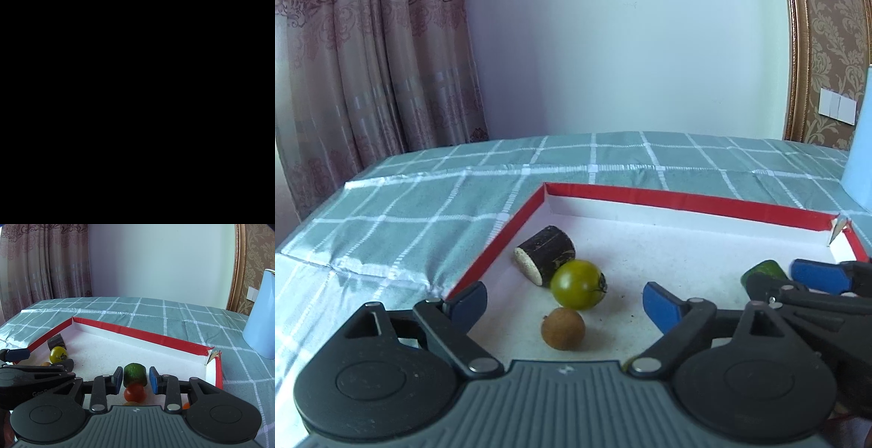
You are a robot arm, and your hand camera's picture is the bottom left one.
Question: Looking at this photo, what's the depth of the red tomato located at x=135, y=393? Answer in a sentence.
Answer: In camera coordinates, the red tomato located at x=135, y=393 has a depth of 14.0 cm.

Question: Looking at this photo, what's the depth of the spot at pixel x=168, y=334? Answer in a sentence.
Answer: In camera coordinates, the spot at pixel x=168, y=334 has a depth of 29.0 cm.

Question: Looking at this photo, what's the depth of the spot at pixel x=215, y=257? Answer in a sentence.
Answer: In camera coordinates, the spot at pixel x=215, y=257 has a depth of 62.9 cm.

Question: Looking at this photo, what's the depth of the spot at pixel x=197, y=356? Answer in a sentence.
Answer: In camera coordinates, the spot at pixel x=197, y=356 has a depth of 20.4 cm.

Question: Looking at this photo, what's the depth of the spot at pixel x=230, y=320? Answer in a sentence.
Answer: In camera coordinates, the spot at pixel x=230, y=320 has a depth of 37.7 cm.

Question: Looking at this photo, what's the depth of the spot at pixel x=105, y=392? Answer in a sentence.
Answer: In camera coordinates, the spot at pixel x=105, y=392 has a depth of 7.1 cm.

